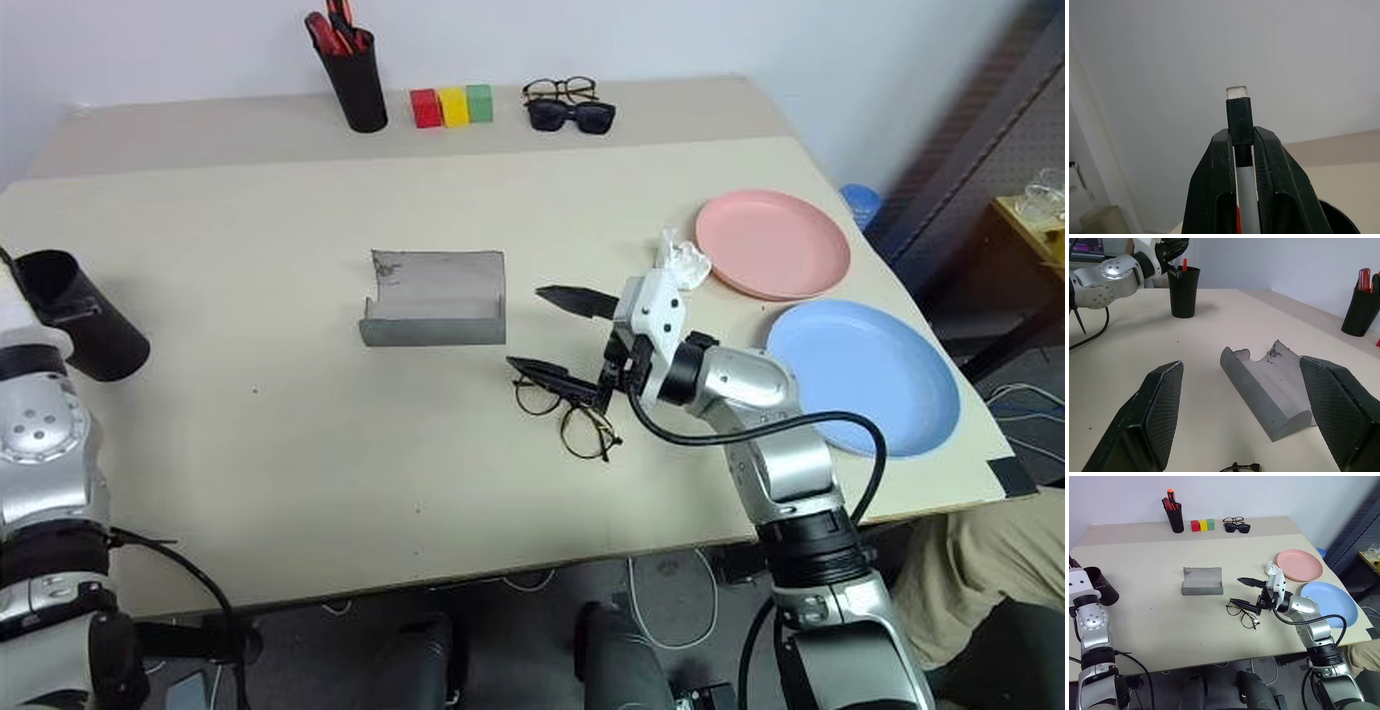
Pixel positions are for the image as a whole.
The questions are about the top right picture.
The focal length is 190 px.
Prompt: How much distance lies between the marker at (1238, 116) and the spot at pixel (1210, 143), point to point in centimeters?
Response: roughly 2.3 cm

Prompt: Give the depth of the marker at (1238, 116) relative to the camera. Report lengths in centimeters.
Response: roughly 9.9 cm

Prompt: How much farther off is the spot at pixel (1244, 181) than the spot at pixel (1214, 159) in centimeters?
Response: roughly 2.7 cm

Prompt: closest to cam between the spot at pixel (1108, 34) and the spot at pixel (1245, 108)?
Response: the spot at pixel (1245, 108)

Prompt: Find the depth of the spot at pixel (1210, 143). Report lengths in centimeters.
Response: roughly 8.4 cm

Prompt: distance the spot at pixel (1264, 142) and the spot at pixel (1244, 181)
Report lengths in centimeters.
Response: roughly 3.1 cm

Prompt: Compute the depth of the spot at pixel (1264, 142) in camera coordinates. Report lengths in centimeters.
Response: roughly 7.9 cm

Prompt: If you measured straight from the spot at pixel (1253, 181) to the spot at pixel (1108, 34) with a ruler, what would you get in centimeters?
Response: roughly 102.5 cm

